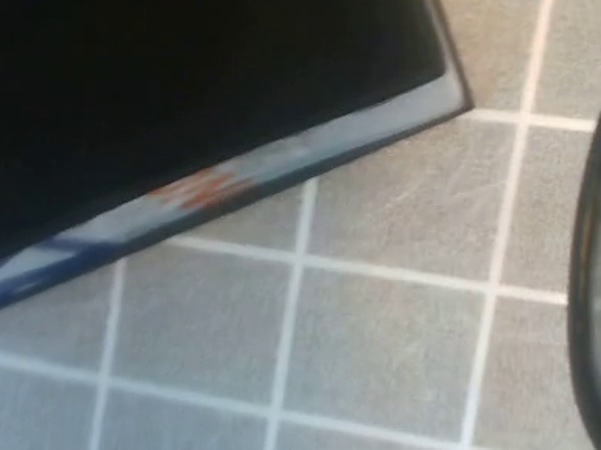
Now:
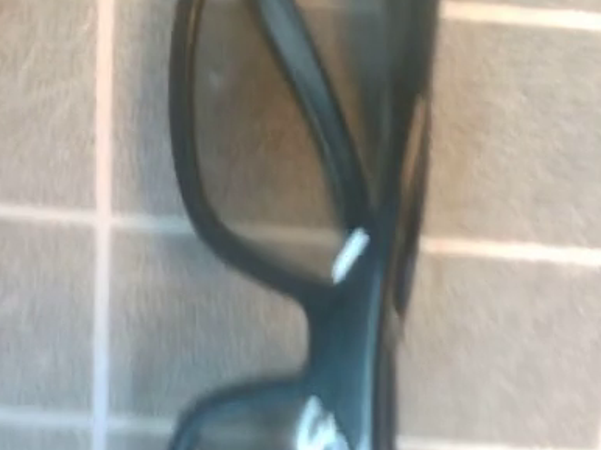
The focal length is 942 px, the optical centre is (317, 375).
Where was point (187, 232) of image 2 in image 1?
[558, 303]
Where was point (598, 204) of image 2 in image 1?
out of view
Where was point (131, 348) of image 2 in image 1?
[499, 390]
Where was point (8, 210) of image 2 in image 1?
[423, 278]
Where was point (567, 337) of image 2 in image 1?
out of view
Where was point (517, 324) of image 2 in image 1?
out of view
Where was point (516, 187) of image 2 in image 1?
out of view
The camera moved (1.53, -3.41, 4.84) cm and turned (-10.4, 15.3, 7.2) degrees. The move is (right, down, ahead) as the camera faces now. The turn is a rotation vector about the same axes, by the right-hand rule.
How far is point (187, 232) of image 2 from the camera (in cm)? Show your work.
In image 1: (558, 303)
Lens distortion: small
With the camera's turn undone = (558, 303) rotated by (10.4, -15.3, -7.2) degrees = (283, 117)
Parallax in y = 117 − 232 = -115 px
Pixels from centre = 117 − 375 = -258 px
Depth = (focal length × move down − pixels from centre × move ahead) ÷ parallax = (942 × (-3.41) − (-258) × 4.84) ÷ (-115) = (-3212.22 − (-1248.72)) ÷ (-115) = -1963.5 ÷ (-115) = 17.1 cm
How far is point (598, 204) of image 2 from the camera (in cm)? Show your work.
In image 1: out of view, so can't triangulate
Estimated depth ≈ 17.0 cm
